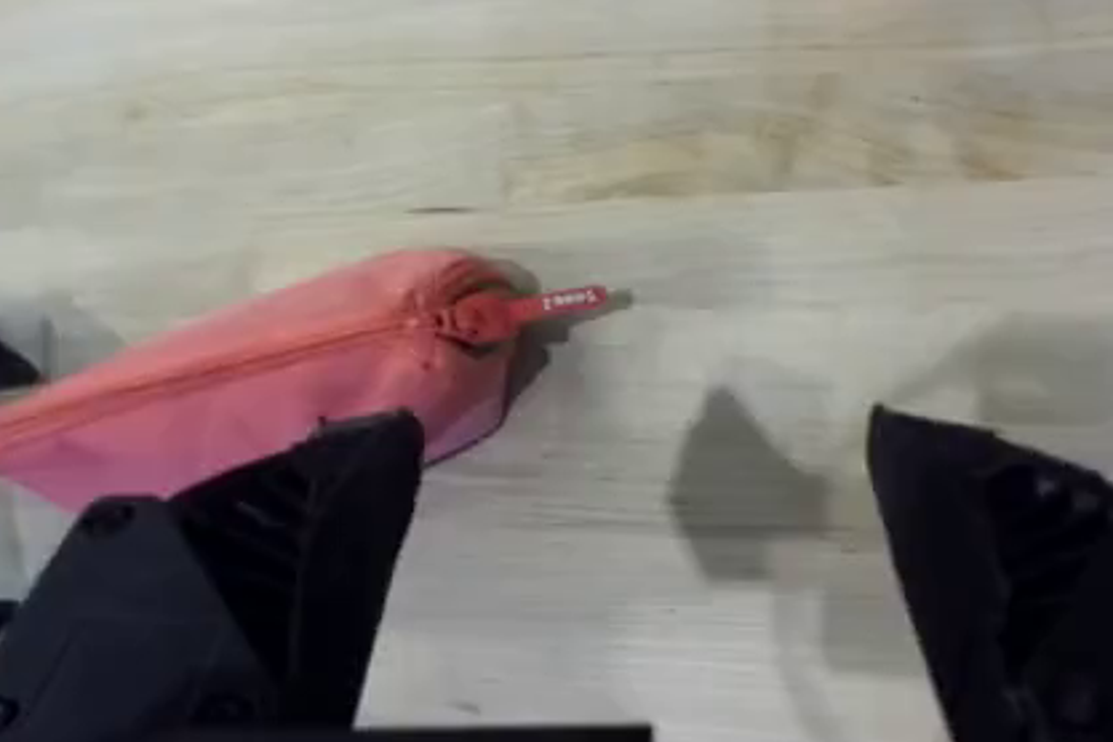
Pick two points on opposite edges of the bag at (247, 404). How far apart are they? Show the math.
Real span ~ 24.7 cm
Edge pixels: (1, 475), (601, 303)
Span in pixels = sqrt((601 - 1)**2 + (475 - 303)**2) = 624 px
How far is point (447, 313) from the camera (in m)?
0.358
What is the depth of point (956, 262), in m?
0.363
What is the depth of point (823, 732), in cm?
36.5
